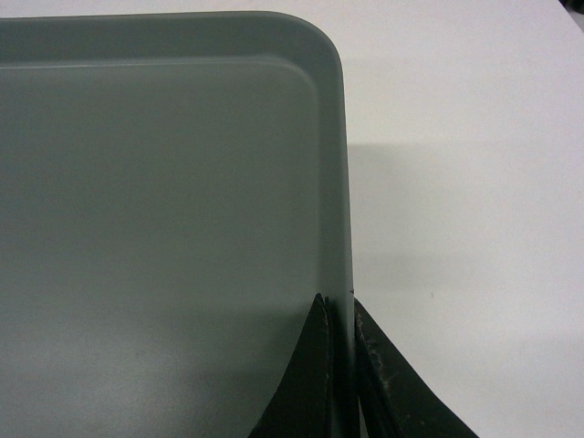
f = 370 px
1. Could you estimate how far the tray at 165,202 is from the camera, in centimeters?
The tray at 165,202 sits about 12.6cm away.
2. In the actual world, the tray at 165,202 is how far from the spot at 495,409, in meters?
Close to 0.168m.
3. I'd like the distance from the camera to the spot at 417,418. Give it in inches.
About 2.5in from the camera.
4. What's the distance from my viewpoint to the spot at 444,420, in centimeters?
Around 6.2cm.
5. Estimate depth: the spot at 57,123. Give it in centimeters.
14.0cm from the camera.
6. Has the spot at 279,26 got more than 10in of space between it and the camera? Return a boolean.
false
